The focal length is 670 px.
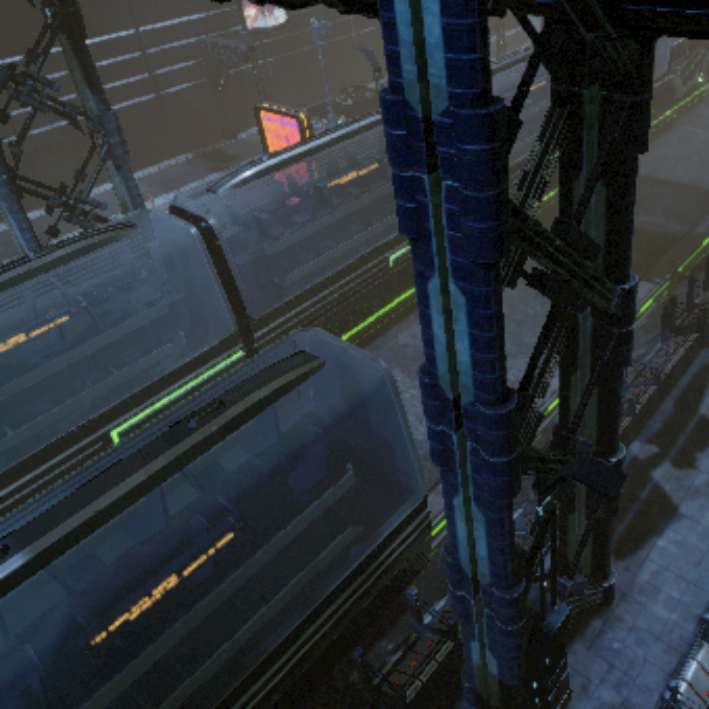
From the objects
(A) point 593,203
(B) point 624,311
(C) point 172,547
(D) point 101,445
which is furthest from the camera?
(D) point 101,445

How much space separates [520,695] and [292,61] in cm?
3235

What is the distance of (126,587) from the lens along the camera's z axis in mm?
10351

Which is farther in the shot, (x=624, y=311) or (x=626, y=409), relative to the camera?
(x=626, y=409)

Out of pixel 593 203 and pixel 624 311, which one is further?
pixel 624 311

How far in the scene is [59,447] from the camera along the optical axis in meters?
14.7

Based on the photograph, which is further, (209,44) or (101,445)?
(209,44)

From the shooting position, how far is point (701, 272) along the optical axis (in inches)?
791

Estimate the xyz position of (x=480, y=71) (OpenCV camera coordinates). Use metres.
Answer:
(0.91, -2.05, 4.51)

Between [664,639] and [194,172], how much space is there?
26.6 m

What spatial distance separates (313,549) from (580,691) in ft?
15.9

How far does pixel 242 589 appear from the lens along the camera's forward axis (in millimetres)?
12012

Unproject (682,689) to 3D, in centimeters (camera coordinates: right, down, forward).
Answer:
(483, 482, 986)

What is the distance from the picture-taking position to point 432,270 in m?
6.00

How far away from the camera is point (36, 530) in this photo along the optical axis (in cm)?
863

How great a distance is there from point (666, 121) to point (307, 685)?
3023 centimetres

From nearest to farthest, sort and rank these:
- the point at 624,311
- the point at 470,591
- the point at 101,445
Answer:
the point at 624,311 < the point at 470,591 < the point at 101,445

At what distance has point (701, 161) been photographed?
2661 centimetres

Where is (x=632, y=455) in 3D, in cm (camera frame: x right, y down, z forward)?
(604, 214, 1406)

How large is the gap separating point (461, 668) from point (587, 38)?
30.4ft

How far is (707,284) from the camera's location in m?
17.5

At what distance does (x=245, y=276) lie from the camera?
19208 mm

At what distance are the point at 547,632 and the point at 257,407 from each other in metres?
4.92
